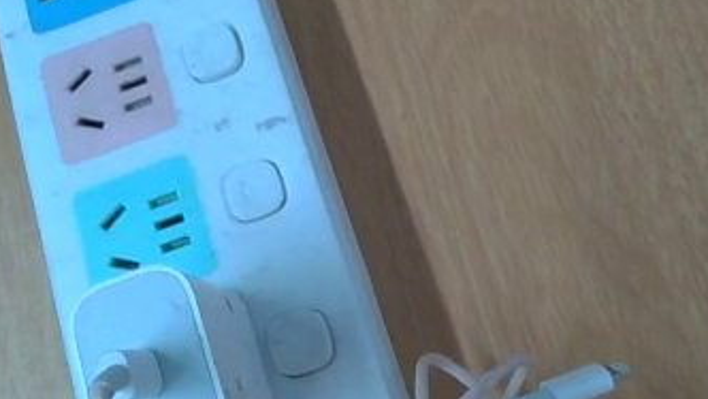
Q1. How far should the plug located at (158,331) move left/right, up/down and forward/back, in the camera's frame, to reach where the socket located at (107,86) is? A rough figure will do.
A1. 34 mm left, 55 mm up, 63 mm forward

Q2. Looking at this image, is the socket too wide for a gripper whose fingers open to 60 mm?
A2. no

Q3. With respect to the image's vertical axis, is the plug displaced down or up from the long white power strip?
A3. down

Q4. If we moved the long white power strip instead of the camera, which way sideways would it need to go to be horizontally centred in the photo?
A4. right

